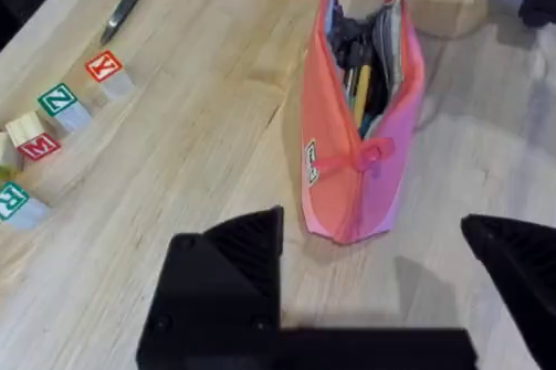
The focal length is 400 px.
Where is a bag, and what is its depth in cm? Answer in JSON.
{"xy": [354, 162], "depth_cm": 28.2}
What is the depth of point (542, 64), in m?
0.422
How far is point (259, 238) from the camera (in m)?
0.146
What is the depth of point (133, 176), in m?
0.387
